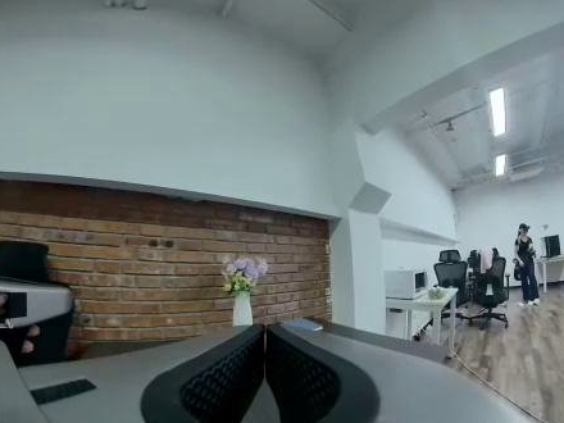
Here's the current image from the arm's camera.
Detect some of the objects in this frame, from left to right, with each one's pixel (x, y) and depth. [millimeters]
1. white vase: [242, 304], 828 mm
2. white microwave: [408, 283], 1396 mm
3. white table: [422, 303], 1241 mm

